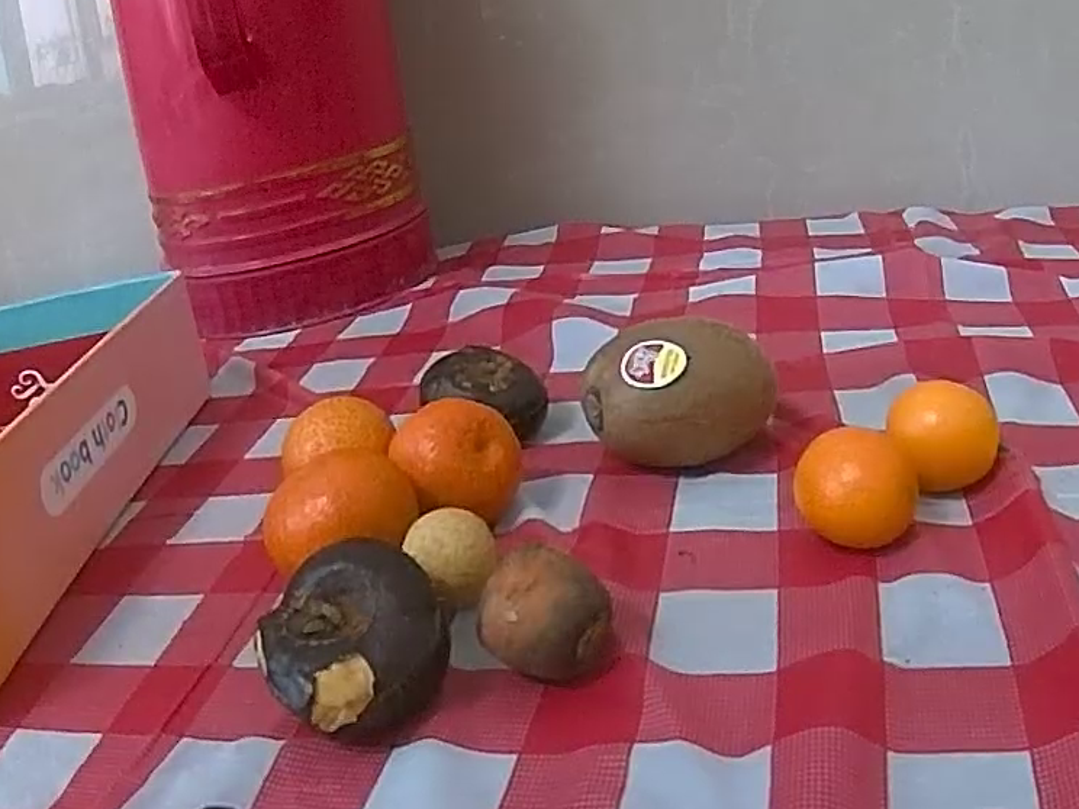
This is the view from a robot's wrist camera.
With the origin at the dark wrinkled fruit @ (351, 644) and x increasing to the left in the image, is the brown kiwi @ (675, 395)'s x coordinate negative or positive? negative
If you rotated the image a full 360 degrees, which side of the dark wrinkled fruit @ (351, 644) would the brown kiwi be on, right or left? right
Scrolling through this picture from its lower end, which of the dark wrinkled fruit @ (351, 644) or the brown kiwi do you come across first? the dark wrinkled fruit
